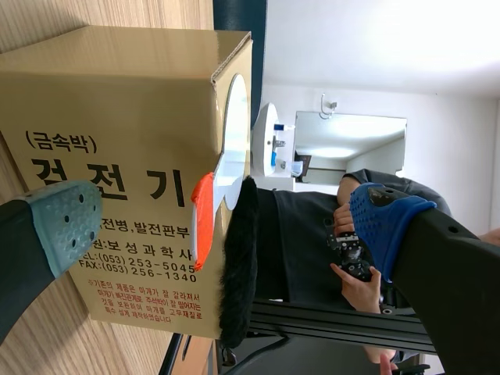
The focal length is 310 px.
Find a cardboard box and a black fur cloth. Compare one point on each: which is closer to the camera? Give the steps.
Cardboard box: at (113, 107), depth ≈ 11.7 cm
Black fur cloth: at (240, 267), depth ≈ 16.6 cm
Compare the depths: 11.7 < 16.6
Closer: cardboard box
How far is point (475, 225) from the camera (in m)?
2.351
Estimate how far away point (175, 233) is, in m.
0.153
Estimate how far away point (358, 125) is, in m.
2.645
